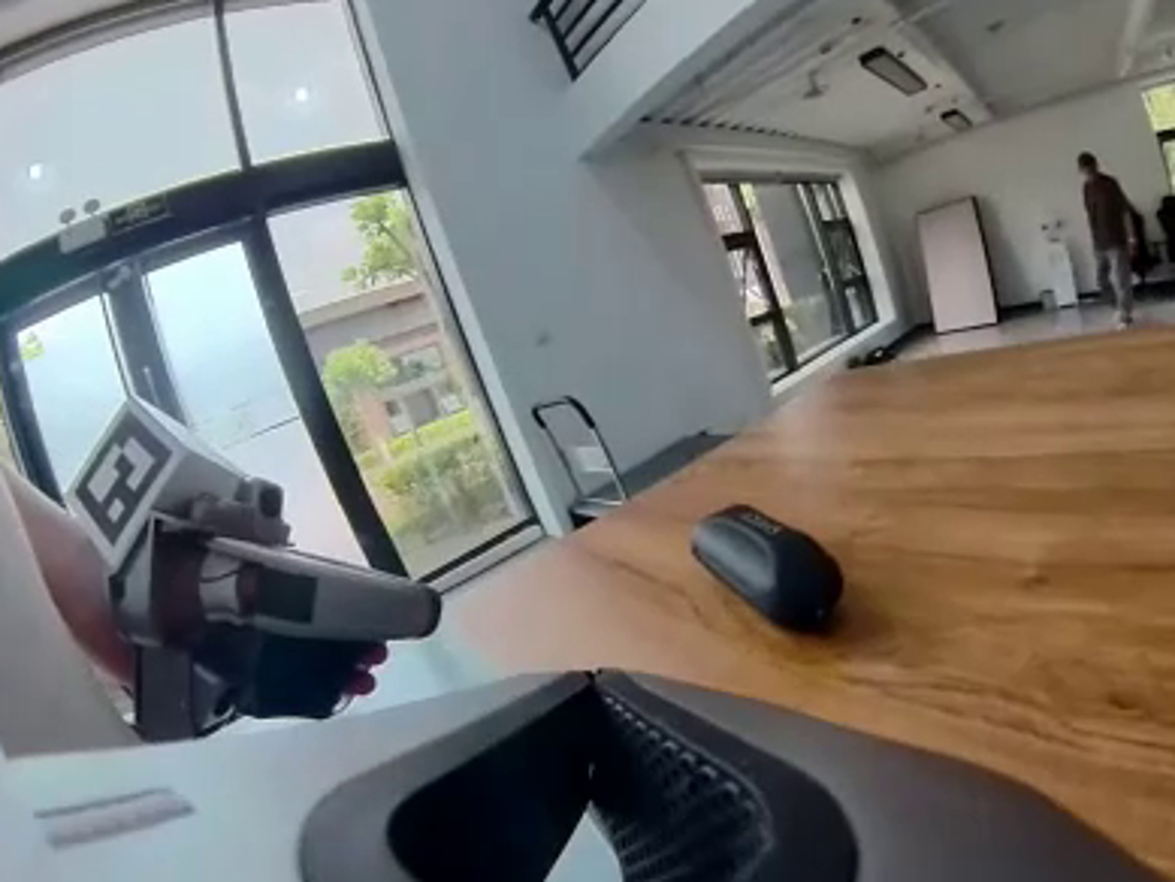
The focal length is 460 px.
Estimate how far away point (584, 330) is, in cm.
266.7
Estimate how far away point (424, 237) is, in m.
2.457
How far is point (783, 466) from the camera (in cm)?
54.2
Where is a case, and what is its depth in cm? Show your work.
Pixel: (771, 569)
Endpoints: (743, 598), (799, 530)
Size in pixels = √((799 - 743)² + (598 - 530)²) = 88 px
True size ≈ 6.3 cm
Depth = focal length × true size / size in pixels = 460 × 6.3 / 88 = 32.9 cm
